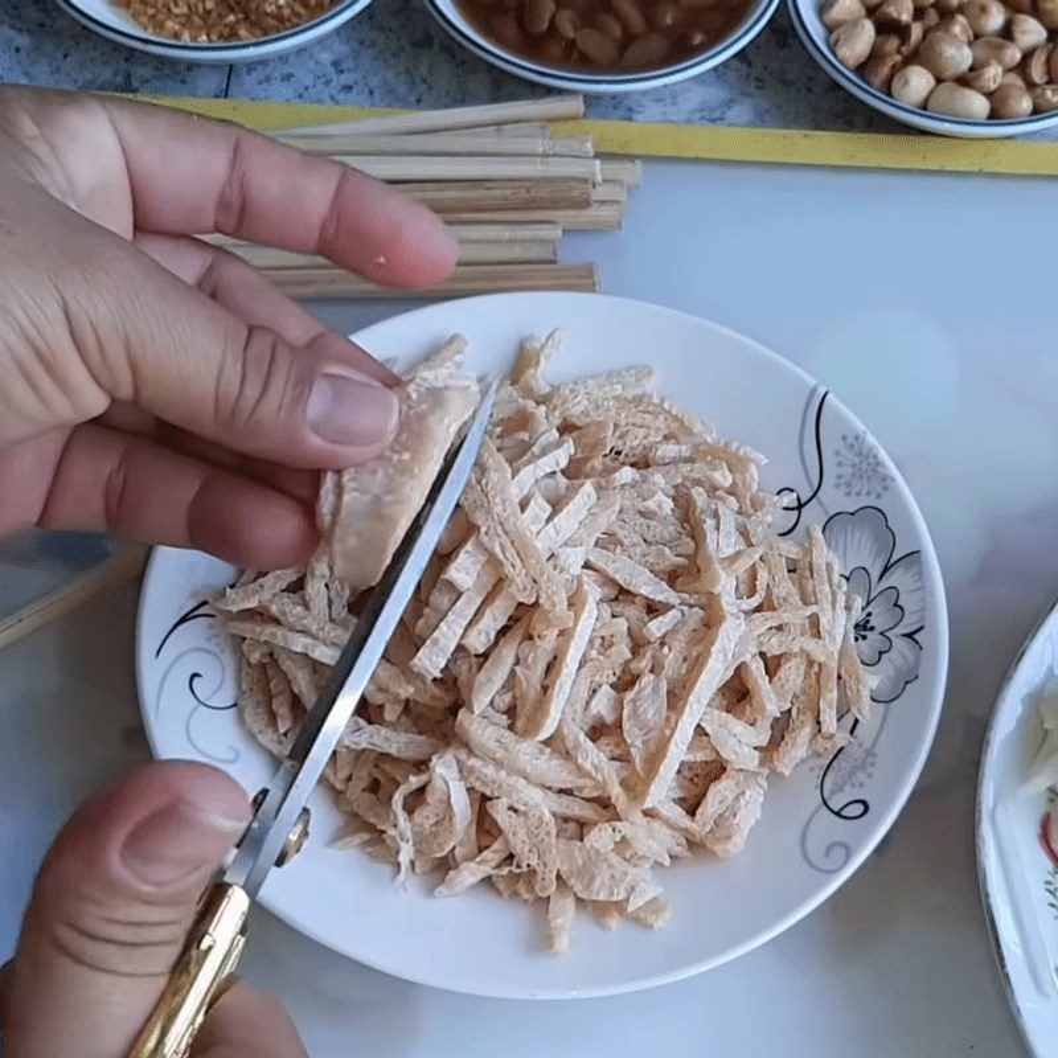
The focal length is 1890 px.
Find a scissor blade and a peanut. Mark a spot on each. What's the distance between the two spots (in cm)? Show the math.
Scissor blade: pixel (356, 664), depth ≈ 40.2 cm
Peanut: pixel (958, 102), depth ≈ 55.8 cm
Difference in the image plane ≈ 22.5 cm
Depth difference = 55.8 − 40.2 = 15.6 cm
Total distance = √(difference in the image plane² + depth difference²) = √(22.5² + 15.6²) = 27.4 cm
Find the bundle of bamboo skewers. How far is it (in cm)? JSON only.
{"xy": [472, 195], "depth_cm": 53.1}
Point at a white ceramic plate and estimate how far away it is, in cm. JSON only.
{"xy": [791, 816], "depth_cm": 44.2}
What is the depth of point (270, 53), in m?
0.568
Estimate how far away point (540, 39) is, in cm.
57.7
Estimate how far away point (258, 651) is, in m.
0.456
